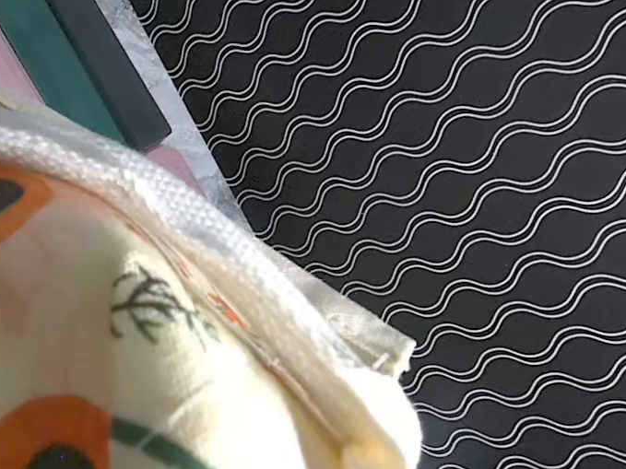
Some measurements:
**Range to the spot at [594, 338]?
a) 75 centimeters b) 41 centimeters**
a

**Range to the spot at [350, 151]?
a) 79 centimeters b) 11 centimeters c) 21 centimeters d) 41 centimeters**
a

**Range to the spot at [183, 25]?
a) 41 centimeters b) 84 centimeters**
b

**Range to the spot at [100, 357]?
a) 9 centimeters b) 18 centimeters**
a

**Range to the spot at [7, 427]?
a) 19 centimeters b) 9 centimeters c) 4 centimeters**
b

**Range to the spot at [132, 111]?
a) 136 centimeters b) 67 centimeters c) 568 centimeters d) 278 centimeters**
b

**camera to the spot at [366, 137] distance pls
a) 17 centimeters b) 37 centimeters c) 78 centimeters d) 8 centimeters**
c

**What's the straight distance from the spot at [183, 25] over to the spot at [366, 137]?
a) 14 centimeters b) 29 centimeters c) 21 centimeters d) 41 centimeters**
b

